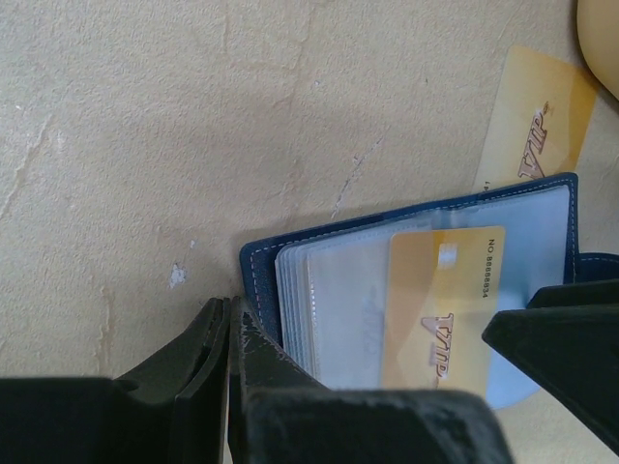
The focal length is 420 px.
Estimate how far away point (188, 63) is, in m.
0.134
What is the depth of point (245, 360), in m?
0.087
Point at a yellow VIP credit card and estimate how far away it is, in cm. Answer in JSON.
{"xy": [545, 96], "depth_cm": 17.6}
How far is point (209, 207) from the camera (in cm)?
14.5
